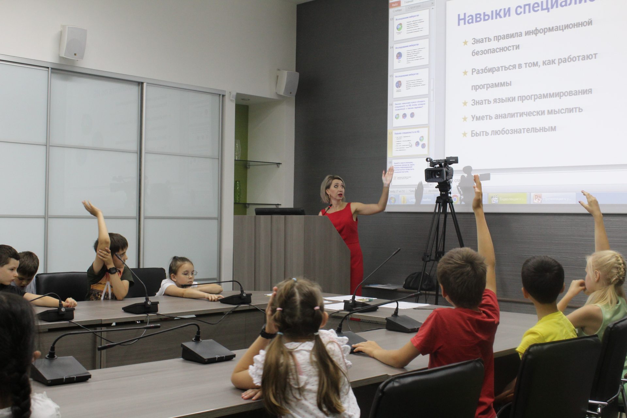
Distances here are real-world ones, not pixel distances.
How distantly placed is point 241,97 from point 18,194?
2536mm

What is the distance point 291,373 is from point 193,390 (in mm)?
327

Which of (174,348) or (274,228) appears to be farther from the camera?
(274,228)

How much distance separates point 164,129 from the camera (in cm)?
545

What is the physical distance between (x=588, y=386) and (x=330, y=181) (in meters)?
3.58

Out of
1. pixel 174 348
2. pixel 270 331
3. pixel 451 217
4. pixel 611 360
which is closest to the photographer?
pixel 270 331

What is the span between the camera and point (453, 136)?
4.84 metres

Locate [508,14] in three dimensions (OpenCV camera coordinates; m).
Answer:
(1.56, -1.55, 4.55)

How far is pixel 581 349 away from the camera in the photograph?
5.75ft

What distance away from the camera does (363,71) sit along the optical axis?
580 cm

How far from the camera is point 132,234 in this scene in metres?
5.23

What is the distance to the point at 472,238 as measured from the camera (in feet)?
16.0

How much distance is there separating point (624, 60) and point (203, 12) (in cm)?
380

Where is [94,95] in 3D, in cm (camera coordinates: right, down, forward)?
(-190, -98, 496)

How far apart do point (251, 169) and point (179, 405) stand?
5272mm

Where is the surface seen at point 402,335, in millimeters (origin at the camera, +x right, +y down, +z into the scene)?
(375, 534, 2406)

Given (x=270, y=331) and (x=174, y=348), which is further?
(x=174, y=348)

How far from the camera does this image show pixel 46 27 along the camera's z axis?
464cm

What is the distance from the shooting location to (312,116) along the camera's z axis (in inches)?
249

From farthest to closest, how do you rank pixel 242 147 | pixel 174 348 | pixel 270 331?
pixel 242 147 → pixel 174 348 → pixel 270 331

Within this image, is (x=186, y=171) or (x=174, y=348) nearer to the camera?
(x=174, y=348)

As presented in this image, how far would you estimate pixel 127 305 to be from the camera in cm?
307

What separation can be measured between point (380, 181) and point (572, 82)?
1.99 meters
